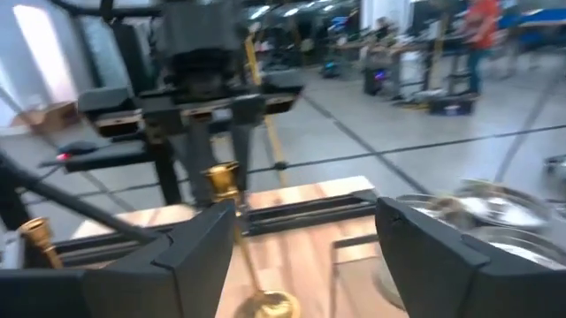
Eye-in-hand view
Q: Would lining up on the brass holder at pixel <36, 230> mean heading right?
[a] Yes
[b] No
A: [b] No
Q: In the end effector's frame, what's the up/down move from the current aim to the brass holder at pixel <36, 230>?
[a] up by 17.0 cm
[b] down by 17.0 cm
A: [b] down by 17.0 cm
Q: Tool tip moves 30 cm along its heading. Still short of the brass holder at pixel <36, 230> afterwards?
[a] Yes
[b] No
A: [b] No
